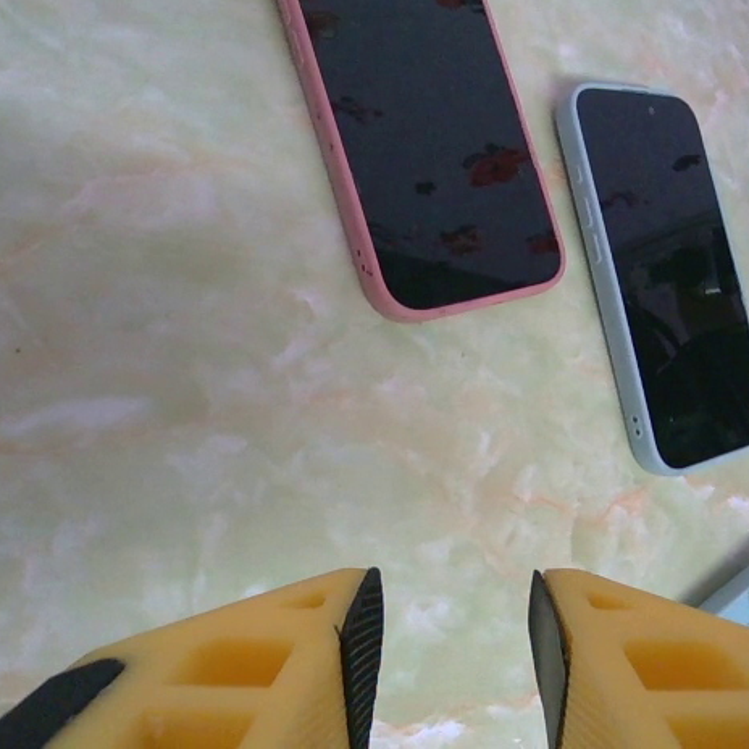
**Assuming the lens faces north, is the blue-edged phone at pixel (669, 281) west or east of the pink-cased phone at pixel (418, 136)?**
East.

**To measure how far the blue-edged phone at pixel (669, 281) is from the gripper, holding the tape's zero end at the blue-edged phone at pixel (669, 281), which way would the tape run as seen from the camera, right or left?**
Left.

